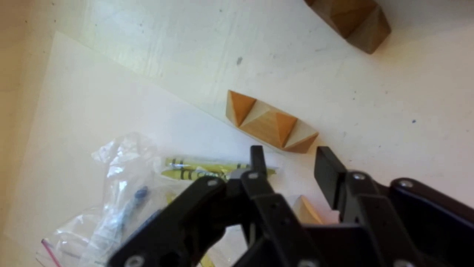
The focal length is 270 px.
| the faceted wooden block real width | 0.9 inches. |
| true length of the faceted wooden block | 2.4 inches. |
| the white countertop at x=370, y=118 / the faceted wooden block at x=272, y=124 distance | 2.6 inches. |
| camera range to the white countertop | 7.0 inches. |
